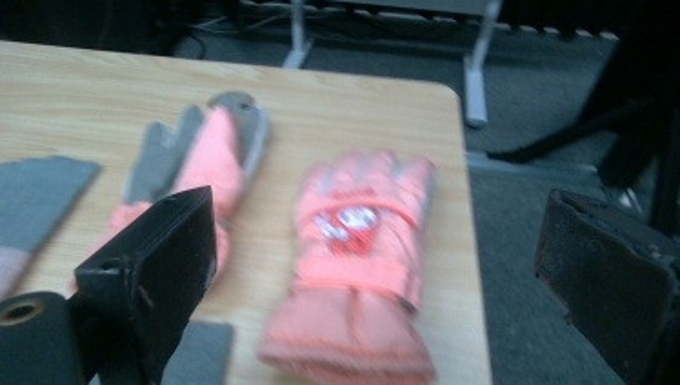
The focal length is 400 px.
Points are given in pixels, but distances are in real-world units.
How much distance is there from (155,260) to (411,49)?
6.195 feet

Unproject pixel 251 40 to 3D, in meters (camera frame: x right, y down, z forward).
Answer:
(-0.406, -0.698, 1.805)

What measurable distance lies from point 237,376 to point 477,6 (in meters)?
1.592

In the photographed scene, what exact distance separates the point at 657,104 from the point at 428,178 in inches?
42.09

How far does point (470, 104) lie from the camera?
146.6 centimetres

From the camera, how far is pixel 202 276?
87 mm

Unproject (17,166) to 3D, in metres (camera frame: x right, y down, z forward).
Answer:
(-0.288, -0.023, 0.346)

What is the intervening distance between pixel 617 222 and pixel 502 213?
114.8 cm

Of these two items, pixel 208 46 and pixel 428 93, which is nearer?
pixel 428 93

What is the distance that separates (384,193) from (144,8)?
160.2cm

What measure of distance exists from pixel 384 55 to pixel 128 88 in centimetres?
146.3

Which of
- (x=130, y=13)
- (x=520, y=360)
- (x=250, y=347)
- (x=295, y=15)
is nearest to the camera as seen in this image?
(x=250, y=347)

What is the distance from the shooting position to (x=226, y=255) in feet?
0.960

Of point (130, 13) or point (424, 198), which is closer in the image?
point (424, 198)

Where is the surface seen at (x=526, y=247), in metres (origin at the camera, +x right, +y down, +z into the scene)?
(0.501, 0.149, 1.066)

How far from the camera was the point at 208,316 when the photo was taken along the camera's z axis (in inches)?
10.39

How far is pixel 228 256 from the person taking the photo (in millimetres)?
297

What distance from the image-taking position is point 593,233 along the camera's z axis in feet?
0.249

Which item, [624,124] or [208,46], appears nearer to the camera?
[624,124]

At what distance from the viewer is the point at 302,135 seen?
1.316ft

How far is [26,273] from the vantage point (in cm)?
28.2

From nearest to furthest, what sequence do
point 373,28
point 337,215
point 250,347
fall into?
point 250,347 < point 337,215 < point 373,28

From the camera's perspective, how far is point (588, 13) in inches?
72.98
